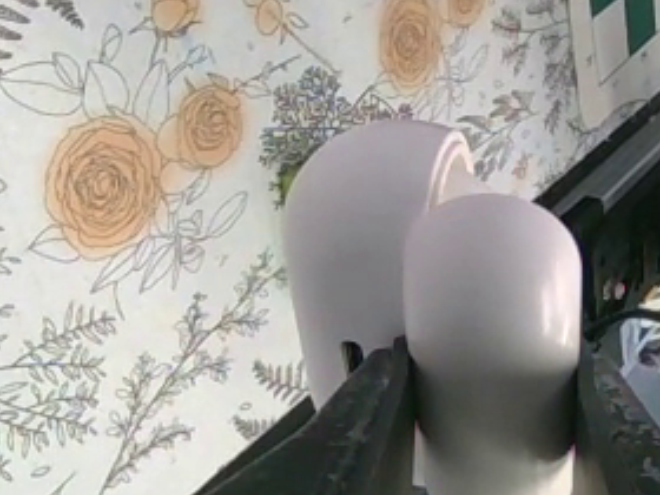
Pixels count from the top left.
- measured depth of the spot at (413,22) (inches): 15.6
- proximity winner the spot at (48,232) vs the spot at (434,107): spot at (48,232)
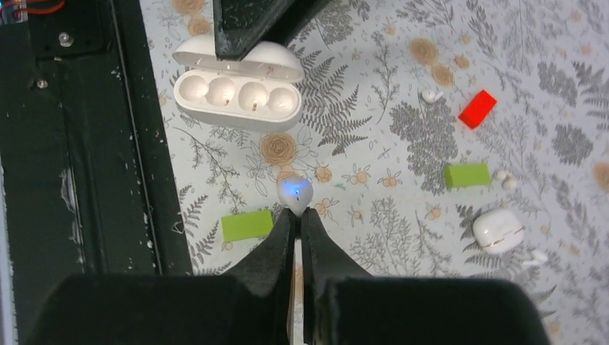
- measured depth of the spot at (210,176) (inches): 13.9
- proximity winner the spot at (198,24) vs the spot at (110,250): spot at (110,250)
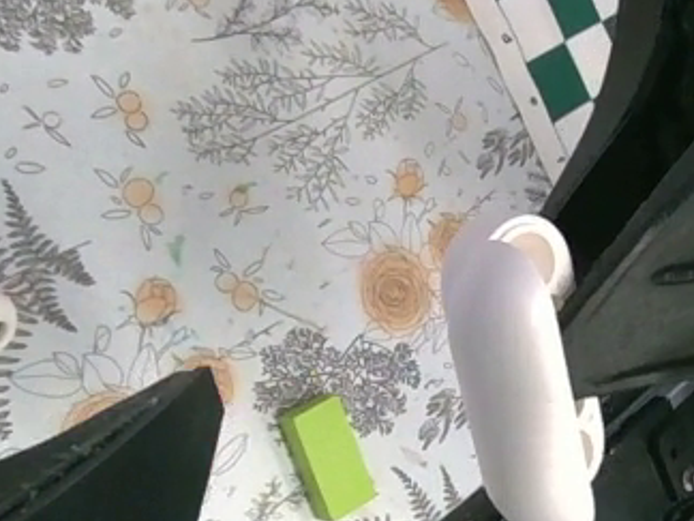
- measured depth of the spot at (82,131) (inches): 14.8
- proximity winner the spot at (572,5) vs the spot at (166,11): spot at (166,11)
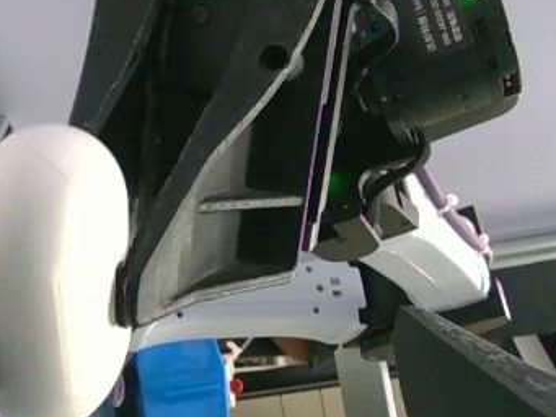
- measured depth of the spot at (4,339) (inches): 4.9
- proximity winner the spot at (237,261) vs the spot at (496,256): spot at (237,261)
